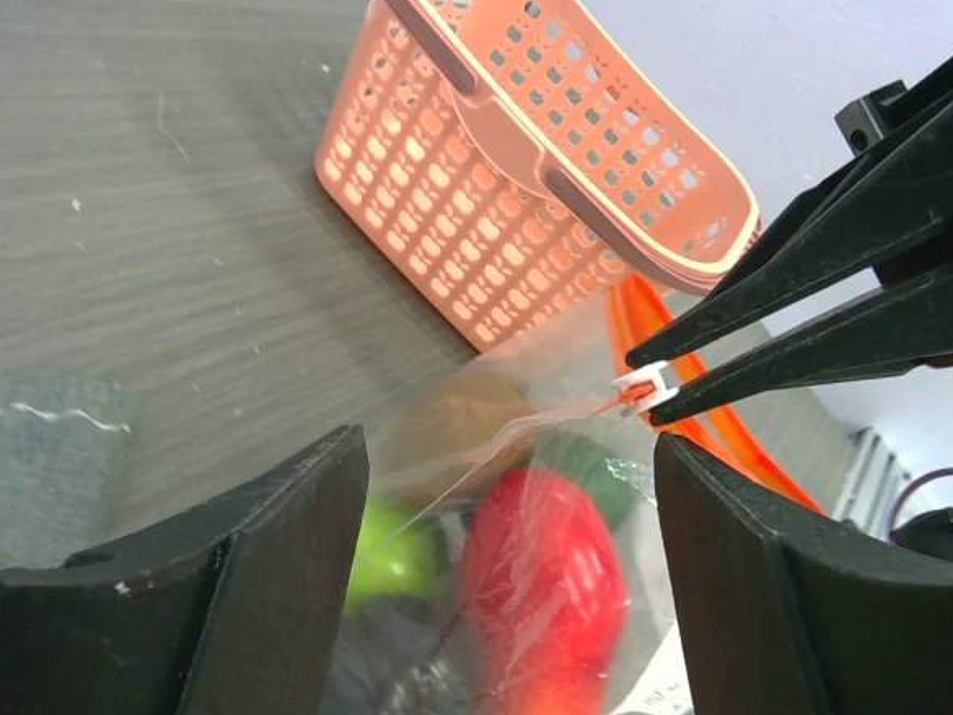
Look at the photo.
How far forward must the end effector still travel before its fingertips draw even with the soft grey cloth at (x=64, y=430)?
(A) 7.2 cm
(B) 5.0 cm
(A) 7.2 cm
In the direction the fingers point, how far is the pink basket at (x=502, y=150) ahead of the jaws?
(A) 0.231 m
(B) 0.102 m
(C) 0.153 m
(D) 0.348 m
(A) 0.231 m
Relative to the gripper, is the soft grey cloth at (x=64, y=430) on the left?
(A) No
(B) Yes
(B) Yes
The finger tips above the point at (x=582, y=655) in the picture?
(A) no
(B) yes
(B) yes
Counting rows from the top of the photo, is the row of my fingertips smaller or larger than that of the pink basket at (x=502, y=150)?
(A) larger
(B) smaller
(A) larger
